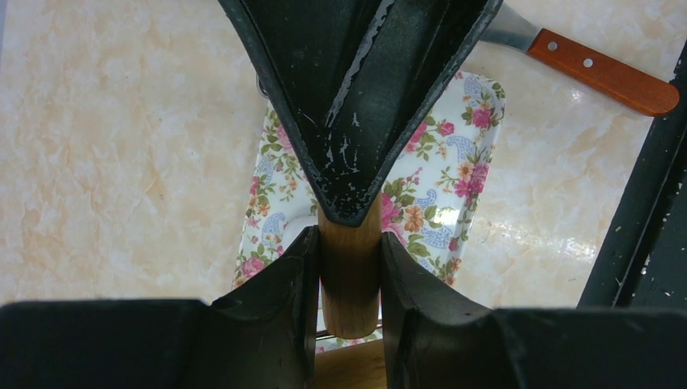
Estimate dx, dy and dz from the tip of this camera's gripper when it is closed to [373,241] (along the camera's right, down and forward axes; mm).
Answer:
(9, -2, -18)

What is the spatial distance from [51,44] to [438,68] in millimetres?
518

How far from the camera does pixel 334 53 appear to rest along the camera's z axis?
0.291ft

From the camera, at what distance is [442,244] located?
32.9 centimetres

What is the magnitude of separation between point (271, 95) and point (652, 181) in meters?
0.341

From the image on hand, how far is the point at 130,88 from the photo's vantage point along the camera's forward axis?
0.394m

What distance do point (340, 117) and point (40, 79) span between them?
20.05 inches

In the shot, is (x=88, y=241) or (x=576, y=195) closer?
(x=576, y=195)

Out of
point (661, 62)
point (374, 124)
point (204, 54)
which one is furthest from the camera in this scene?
point (204, 54)

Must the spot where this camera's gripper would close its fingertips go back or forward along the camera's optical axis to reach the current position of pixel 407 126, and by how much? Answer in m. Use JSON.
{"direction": "back", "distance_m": 0.049}

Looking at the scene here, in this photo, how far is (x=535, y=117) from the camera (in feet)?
0.994

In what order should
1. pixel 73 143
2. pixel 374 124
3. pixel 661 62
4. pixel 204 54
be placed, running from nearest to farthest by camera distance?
pixel 374 124, pixel 661 62, pixel 204 54, pixel 73 143

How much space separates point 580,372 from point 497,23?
13.09 inches

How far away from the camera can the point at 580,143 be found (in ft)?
0.974

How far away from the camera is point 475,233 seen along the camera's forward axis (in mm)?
324

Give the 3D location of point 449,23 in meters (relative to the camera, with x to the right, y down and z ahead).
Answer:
(0.025, -0.043, 0.087)

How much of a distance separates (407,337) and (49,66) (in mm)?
540

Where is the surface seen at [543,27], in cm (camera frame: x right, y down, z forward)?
(16.0, -13.7, 28.6)

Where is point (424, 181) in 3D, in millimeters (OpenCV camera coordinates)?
(70, -12, 326)

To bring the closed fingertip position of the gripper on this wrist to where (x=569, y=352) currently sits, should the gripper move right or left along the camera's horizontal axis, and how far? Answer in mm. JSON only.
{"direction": "right", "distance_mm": 19}

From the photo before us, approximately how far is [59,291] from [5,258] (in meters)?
0.094

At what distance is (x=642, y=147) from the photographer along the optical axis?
28.9 centimetres

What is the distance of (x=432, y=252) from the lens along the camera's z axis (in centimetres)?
33.1

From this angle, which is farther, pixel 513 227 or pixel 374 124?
pixel 513 227

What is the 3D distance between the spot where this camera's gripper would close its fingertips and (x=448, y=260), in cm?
20.5

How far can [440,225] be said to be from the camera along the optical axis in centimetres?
32.7

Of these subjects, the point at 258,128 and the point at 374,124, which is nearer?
the point at 374,124
